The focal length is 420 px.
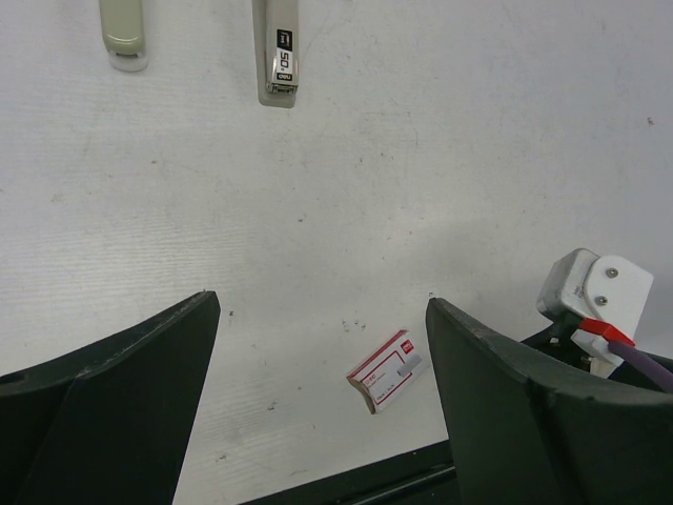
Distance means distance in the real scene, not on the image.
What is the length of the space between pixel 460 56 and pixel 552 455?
0.47 metres

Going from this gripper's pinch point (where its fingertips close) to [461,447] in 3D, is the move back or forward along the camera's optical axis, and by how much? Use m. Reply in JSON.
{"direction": "back", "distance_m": 0.042}

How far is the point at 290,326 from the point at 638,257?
17.55 inches

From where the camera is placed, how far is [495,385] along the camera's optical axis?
0.277 ft

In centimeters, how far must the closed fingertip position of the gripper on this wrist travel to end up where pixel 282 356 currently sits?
20.0

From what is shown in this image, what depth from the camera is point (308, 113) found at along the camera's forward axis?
0.38 meters

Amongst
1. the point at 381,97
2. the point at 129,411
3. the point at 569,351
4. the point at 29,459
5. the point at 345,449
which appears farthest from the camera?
the point at 381,97

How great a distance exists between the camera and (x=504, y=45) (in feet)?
1.56

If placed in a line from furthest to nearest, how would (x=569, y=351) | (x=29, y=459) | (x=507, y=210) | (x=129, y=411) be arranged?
1. (x=507, y=210)
2. (x=569, y=351)
3. (x=129, y=411)
4. (x=29, y=459)

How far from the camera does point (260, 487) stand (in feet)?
1.03

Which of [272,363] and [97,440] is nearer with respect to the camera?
[97,440]

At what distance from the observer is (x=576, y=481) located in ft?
0.20

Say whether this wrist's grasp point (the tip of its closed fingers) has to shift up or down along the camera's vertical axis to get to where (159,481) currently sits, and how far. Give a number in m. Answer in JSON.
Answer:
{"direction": "down", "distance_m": 0.040}

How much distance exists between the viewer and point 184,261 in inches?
12.59

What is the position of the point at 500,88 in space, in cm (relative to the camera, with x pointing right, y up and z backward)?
(18.7, 19.0, -46.3)

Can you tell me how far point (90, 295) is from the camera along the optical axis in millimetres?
294

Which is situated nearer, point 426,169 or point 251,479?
point 251,479

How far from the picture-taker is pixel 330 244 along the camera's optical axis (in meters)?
0.36

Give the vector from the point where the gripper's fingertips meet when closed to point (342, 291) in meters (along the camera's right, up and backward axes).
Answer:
(0.012, -0.013, -0.212)

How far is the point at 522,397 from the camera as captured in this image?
0.07m

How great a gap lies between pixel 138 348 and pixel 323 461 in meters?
0.28

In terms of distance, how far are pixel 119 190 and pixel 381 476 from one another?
0.32 meters

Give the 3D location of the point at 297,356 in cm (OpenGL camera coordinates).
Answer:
(-3.1, -8.1, -34.0)

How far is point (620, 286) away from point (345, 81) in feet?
0.95

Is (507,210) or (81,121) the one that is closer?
(81,121)

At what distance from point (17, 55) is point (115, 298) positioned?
0.19 m

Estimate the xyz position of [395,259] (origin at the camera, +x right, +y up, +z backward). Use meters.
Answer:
(0.057, -0.002, -0.385)
